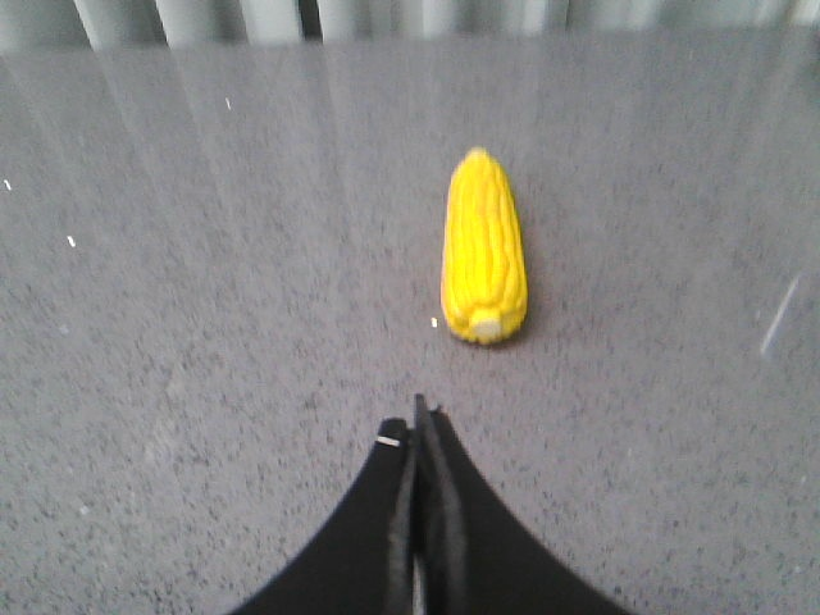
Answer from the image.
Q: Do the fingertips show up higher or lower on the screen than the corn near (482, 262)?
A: Lower.
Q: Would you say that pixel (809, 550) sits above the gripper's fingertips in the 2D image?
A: No.
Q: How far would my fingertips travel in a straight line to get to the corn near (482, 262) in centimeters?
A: About 25.5 cm.
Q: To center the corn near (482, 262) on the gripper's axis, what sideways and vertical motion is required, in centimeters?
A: Right by 3.9 cm; down by 4.0 cm.
